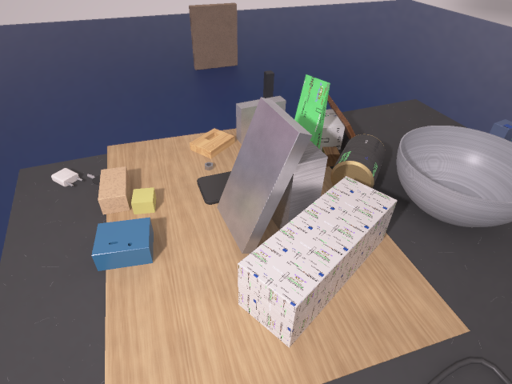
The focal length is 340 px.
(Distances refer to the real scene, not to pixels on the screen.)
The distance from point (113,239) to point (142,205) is 9.2 cm.
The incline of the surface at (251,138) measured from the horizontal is 68 degrees.
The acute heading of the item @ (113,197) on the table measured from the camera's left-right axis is 74 degrees.
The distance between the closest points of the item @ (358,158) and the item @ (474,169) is 2.7 cm.
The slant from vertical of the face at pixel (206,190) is 89 degrees.
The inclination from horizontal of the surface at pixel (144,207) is 90 degrees.
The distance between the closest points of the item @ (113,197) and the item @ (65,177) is 4.2 cm.
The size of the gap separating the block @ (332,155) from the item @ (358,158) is 0.6 cm.
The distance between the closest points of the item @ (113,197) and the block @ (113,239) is 5.6 cm.
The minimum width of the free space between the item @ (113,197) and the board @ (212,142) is 14.6 cm.
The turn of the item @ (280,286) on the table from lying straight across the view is 47 degrees.
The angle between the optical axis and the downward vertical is 51 degrees.
